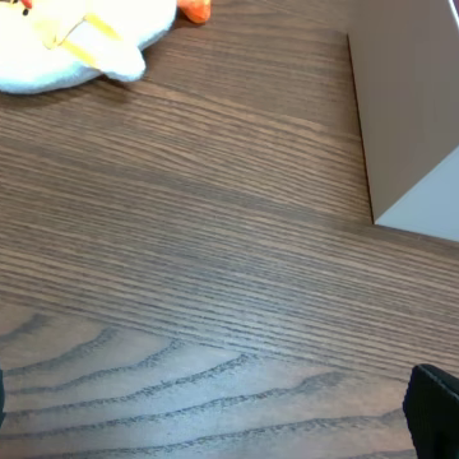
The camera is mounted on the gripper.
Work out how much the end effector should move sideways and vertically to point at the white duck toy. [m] Left by 0.090 m and up by 0.065 m.
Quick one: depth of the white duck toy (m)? Approx. 0.213 m.
